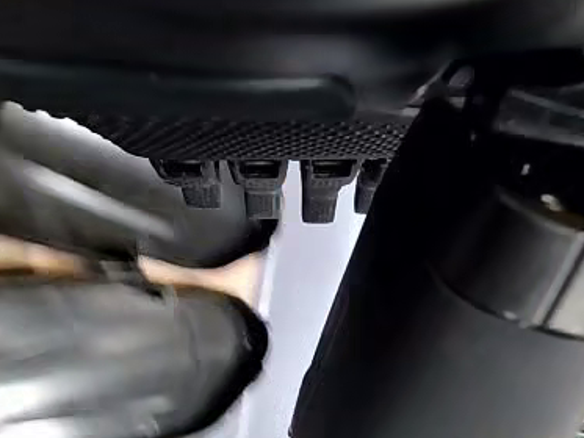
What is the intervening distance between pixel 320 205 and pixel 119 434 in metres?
0.26

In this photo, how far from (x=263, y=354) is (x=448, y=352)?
0.39 meters

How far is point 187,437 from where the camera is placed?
0.37m

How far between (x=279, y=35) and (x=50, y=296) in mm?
277

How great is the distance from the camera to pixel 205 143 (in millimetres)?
92

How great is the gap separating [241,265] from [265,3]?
369 mm

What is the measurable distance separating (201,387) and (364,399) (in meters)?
0.34

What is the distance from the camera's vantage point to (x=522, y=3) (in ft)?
0.15

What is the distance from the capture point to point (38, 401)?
0.27 metres

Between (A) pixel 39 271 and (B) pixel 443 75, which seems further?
(A) pixel 39 271

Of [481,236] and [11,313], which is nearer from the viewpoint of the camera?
[481,236]

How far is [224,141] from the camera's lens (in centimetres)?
9.1

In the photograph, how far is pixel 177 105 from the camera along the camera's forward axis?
0.06m

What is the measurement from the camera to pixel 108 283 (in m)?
0.31

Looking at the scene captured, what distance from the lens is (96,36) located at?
5.3 centimetres

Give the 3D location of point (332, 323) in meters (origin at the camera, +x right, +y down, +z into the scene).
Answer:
(0.006, 0.015, 0.068)

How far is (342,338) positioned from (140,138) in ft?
0.17

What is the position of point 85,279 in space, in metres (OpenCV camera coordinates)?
(-0.131, 0.039, 0.300)

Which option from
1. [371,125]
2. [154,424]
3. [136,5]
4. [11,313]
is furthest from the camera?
[154,424]

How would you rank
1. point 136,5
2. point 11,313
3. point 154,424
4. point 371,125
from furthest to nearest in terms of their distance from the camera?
point 154,424, point 11,313, point 371,125, point 136,5

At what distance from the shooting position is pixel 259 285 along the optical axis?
46.0cm

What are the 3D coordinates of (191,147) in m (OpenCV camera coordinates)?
(-0.020, -0.014, 0.094)

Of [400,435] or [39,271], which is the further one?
[39,271]
